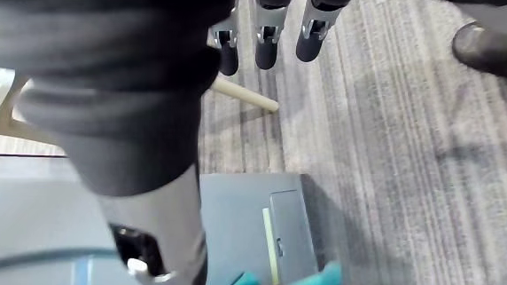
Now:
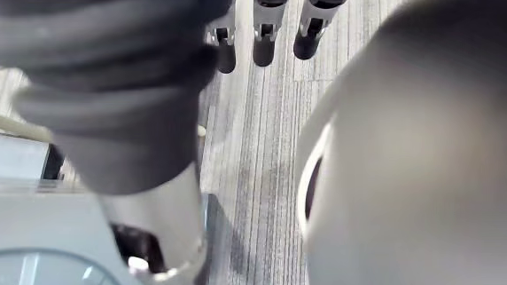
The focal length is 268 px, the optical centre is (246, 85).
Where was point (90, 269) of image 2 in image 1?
hidden
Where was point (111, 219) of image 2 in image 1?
on the gripper
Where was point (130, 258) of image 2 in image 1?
on the gripper
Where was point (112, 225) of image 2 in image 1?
on the gripper
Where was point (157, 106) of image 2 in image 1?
on the gripper
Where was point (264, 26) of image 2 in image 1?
on the gripper
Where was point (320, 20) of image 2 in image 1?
on the gripper
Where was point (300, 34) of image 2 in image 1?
on the gripper
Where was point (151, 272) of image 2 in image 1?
on the gripper
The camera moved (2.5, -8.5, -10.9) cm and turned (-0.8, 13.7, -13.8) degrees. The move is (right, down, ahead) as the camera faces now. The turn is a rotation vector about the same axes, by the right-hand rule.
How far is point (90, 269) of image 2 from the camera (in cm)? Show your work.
Same point in image 1: hidden, so can't triangulate
Depth: about 33.1 cm
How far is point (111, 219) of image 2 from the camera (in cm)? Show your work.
Same point in image 1: it moves with the camera, so can't triangulate
Depth: about 6.8 cm
